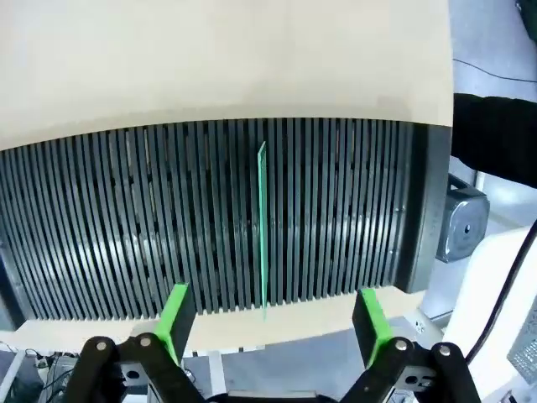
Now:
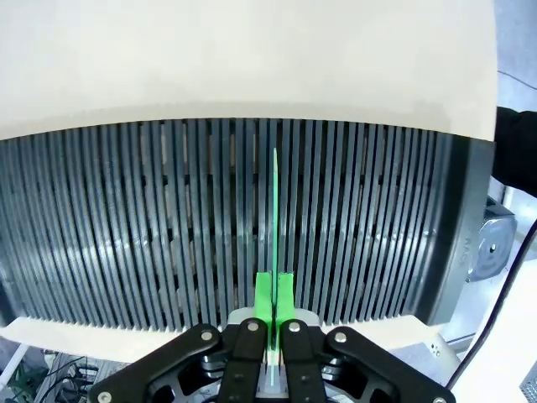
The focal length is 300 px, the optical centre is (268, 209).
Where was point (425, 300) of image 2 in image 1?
[402, 271]
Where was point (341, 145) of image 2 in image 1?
[318, 138]
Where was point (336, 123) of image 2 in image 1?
[312, 120]
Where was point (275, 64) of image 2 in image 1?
[258, 71]
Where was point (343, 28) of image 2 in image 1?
[315, 37]
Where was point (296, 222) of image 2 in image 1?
[283, 207]
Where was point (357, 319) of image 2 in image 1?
[342, 291]
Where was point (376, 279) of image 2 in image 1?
[356, 253]
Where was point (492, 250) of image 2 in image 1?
[467, 231]
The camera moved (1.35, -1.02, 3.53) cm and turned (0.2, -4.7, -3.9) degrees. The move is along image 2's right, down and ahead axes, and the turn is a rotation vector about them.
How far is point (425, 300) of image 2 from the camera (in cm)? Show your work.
Match in image 1: (402, 271)
Lens distortion: too large to triangulate
Estimated depth ≈ 24.9 cm
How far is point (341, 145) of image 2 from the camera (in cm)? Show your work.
Match in image 1: (318, 138)
Lens distortion: small
Corrected for the turn = (318, 138) rotated by (-0.2, 4.7, 3.9) degrees = (348, 142)
Disparity in x = 348 - 341 = 7 px, too small to triangulate
Estimated depth ≈ 20.4 cm
